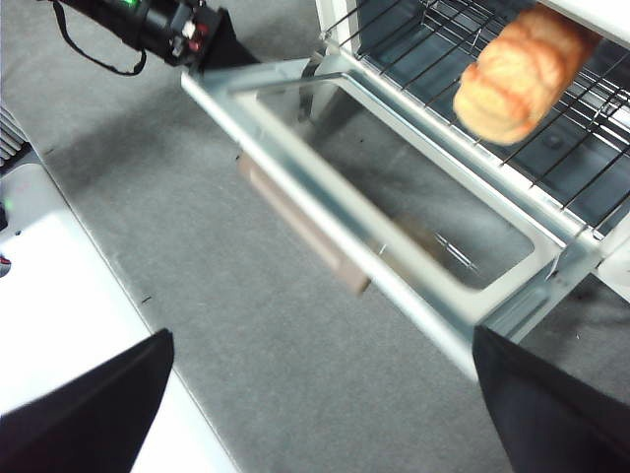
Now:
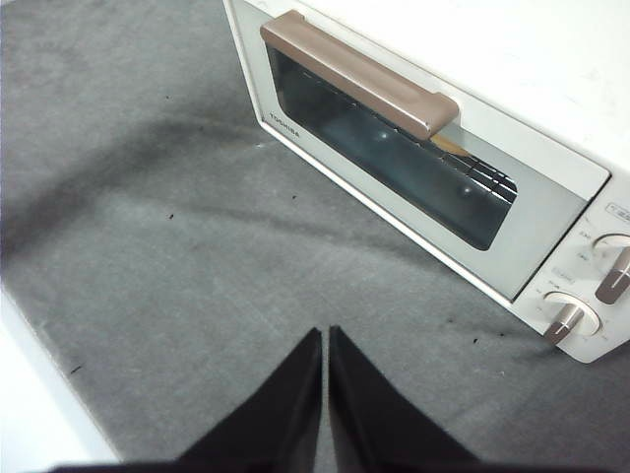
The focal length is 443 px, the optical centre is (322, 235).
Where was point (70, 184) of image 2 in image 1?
[141, 122]
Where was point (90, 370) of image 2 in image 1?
[159, 300]
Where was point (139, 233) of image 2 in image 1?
[206, 172]
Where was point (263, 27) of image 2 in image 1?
out of view
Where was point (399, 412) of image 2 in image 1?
on the gripper
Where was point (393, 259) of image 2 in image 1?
[464, 212]
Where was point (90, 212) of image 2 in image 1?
[159, 150]
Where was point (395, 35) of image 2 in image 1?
out of view
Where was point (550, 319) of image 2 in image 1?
out of view
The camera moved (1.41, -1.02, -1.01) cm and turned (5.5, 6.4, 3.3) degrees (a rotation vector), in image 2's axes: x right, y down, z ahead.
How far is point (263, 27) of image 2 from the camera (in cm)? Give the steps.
In image 1: out of view, so can't triangulate
Depth by eye ≈ 30.2 cm
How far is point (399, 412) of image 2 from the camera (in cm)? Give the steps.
In image 1: it moves with the camera, so can't triangulate
Depth by eye ≈ 7.9 cm
